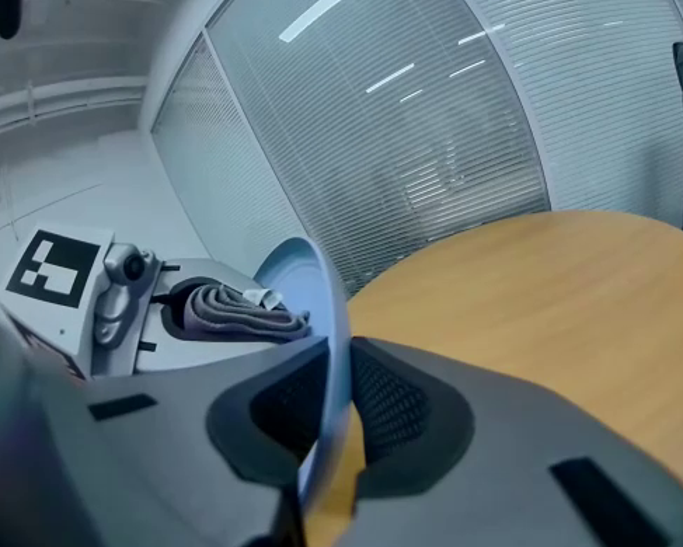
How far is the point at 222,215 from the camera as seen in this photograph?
53.18 inches

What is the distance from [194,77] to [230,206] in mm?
904

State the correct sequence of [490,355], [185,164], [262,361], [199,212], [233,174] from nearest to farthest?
[262,361]
[490,355]
[233,174]
[185,164]
[199,212]

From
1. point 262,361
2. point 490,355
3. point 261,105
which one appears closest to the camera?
point 262,361

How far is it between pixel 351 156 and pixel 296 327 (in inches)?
33.18

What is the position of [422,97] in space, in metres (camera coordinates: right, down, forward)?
(0.292, -0.620, 0.561)

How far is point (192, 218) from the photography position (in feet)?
5.07

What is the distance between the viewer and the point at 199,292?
13.0 cm

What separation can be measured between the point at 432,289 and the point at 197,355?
56.0 centimetres

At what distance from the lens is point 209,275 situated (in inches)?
6.14

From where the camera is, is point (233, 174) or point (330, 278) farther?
point (233, 174)

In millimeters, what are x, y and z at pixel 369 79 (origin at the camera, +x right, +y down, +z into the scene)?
(101, -726, 588)

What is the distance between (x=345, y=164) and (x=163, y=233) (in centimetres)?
168.8

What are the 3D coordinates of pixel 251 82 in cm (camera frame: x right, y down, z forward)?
(-46.7, -92.6, 74.5)

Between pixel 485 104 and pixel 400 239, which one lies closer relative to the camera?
pixel 485 104

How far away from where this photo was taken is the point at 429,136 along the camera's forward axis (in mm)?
634

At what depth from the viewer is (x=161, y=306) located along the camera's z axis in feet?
0.42

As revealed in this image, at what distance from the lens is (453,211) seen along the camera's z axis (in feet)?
2.48

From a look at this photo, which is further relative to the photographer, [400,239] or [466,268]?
[400,239]

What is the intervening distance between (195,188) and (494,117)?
6.073 ft

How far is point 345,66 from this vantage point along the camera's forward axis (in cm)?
58.4

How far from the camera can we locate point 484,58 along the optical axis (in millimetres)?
391

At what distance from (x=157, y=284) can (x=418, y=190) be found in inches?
33.37
